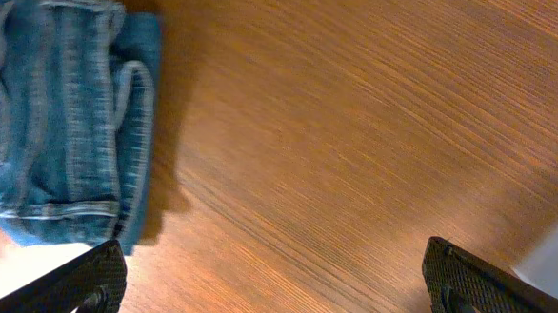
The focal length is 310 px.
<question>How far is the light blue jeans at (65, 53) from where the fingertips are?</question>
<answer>0.261 m</answer>
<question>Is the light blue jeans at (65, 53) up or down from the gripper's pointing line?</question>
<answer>up</answer>
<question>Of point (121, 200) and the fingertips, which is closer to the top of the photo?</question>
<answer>point (121, 200)</answer>
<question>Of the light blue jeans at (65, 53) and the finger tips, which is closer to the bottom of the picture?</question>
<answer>the finger tips</answer>
